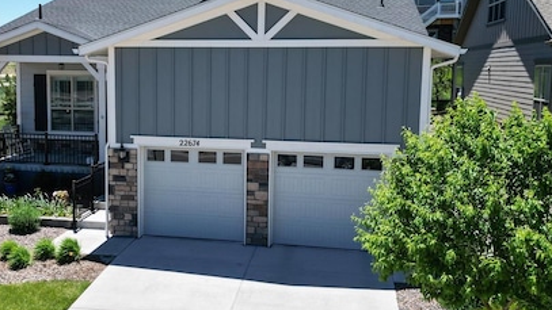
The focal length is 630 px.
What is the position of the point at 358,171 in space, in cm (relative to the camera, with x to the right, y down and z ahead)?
(153, 30, 1198)

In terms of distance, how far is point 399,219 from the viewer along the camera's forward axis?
661 centimetres

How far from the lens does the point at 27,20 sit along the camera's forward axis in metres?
16.5

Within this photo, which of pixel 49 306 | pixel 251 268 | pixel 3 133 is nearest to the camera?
pixel 49 306

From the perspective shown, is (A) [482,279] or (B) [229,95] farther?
(B) [229,95]

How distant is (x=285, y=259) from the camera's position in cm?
1168

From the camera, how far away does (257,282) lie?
34.7 ft

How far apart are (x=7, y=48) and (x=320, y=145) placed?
888 centimetres

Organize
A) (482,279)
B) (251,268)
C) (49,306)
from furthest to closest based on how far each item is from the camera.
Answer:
(251,268), (49,306), (482,279)

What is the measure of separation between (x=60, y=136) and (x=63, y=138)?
0.11m

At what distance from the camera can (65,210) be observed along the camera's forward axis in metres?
13.9

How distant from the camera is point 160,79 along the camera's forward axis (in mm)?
12147

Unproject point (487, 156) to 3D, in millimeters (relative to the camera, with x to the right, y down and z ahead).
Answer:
(2119, 9, 6562)

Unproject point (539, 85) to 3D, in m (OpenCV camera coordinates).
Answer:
(6.98, -1.86, 17.43)

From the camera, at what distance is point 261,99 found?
11.9 m

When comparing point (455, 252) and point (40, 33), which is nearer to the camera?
point (455, 252)

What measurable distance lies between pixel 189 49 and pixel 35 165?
21.0 ft

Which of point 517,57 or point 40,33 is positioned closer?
point 40,33

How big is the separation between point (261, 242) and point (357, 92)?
344cm

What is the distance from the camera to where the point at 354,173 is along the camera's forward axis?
39.4 feet

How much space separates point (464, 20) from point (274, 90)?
1489cm

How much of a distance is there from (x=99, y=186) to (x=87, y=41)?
352cm

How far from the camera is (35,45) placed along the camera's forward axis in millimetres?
15320
